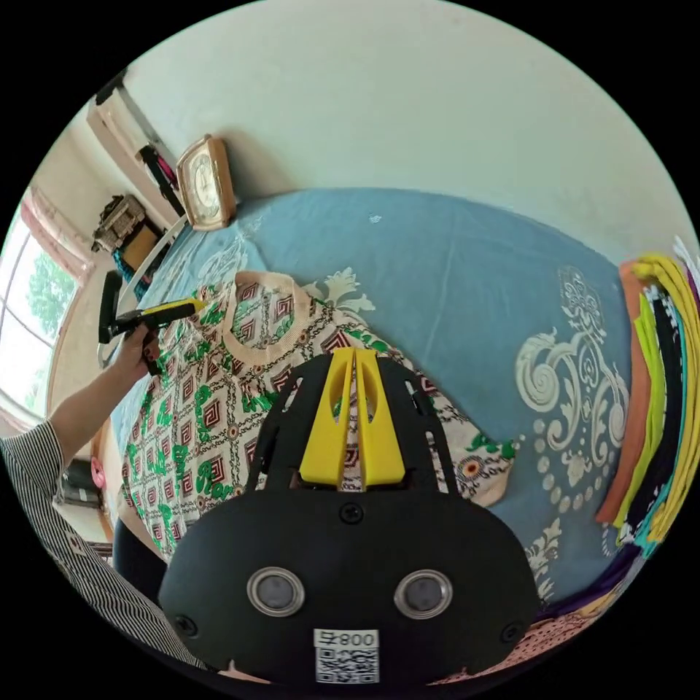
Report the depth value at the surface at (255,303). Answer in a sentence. The surface at (255,303) is at a depth of 0.357 m.
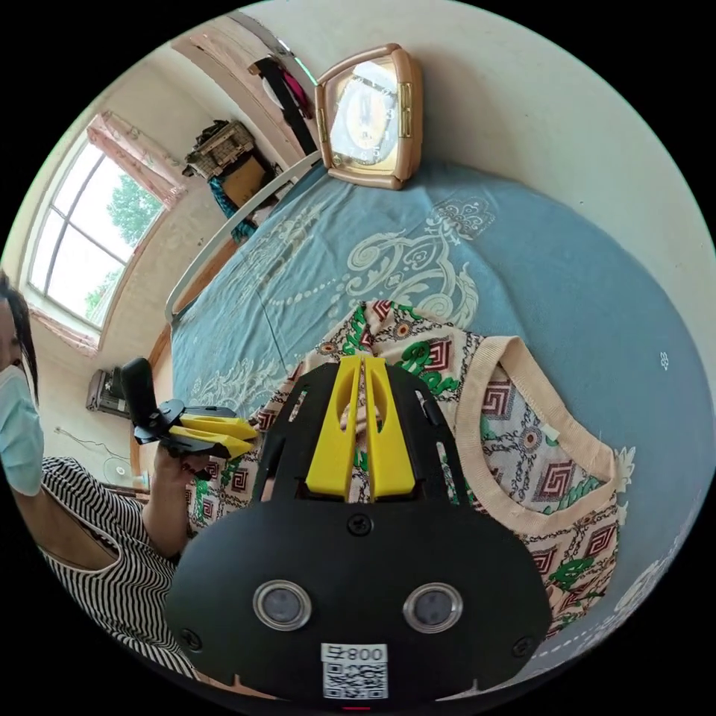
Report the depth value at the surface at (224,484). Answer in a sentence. The surface at (224,484) is at a depth of 0.313 m.
